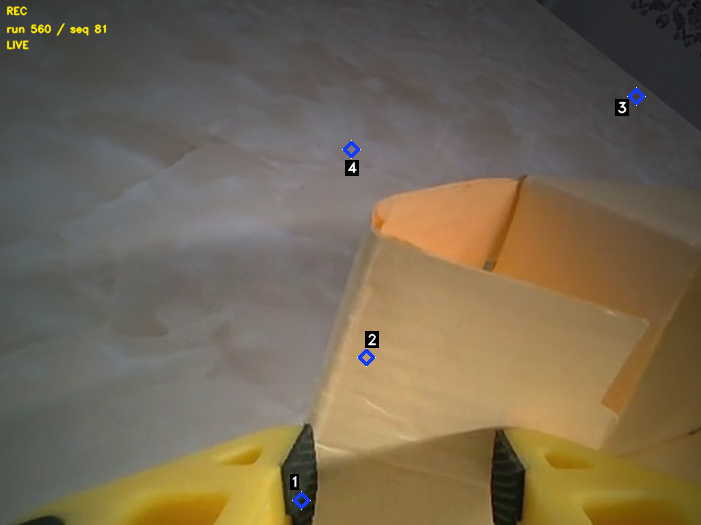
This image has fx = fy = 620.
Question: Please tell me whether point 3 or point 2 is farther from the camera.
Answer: From the camera's viewpoint, the farther of point 3 and point 2 is point 3.

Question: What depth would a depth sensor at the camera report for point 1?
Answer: The distance between the lens and point 1 is 8.6 centimeters.

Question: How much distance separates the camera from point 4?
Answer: The distance from the camera to point 4 is 28.2 centimeters.

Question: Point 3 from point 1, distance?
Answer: The distance from point 3 to point 1 is 54.1 centimeters.

